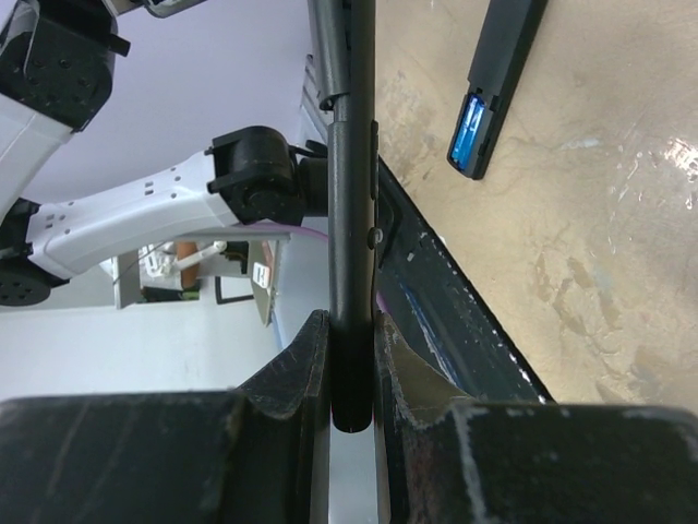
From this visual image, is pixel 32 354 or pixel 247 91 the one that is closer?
pixel 247 91

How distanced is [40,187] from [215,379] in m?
1.92

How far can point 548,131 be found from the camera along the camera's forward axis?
0.762 feet

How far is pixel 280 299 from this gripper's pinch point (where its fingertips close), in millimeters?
791

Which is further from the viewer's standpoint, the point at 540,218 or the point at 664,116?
the point at 540,218

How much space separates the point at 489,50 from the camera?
25.6cm

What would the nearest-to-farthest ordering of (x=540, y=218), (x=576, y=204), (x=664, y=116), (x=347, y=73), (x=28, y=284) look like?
(x=347, y=73)
(x=664, y=116)
(x=576, y=204)
(x=540, y=218)
(x=28, y=284)

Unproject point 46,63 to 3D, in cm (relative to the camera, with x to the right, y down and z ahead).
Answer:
(-19.0, -12.5, 25.9)

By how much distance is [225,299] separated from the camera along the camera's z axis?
2.36 metres

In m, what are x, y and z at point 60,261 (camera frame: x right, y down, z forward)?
(-0.290, -0.007, 0.415)

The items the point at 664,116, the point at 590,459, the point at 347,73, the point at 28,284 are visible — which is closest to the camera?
the point at 590,459

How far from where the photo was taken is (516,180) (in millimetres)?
257

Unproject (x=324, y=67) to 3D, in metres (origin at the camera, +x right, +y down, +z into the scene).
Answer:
(-0.009, -0.053, 0.113)

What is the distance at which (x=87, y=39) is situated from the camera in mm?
256

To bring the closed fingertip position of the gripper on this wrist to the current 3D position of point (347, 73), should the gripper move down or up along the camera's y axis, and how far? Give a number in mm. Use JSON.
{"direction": "up", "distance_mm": 68}

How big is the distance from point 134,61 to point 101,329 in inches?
91.38

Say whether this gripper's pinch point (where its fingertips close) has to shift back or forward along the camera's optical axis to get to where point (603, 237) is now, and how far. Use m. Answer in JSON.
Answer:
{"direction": "forward", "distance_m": 0.055}

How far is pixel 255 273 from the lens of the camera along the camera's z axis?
1.20 metres

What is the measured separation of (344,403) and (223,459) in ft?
0.30

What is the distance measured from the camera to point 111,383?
2281mm

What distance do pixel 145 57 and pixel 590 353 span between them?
2.052ft

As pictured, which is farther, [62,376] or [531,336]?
[62,376]

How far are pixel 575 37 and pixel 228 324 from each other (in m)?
2.59

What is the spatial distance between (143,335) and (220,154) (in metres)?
2.40

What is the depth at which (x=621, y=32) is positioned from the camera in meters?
0.19

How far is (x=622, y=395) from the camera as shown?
19.9 centimetres

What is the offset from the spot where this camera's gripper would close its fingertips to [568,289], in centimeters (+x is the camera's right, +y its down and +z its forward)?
(11.3, -0.7, 7.5)
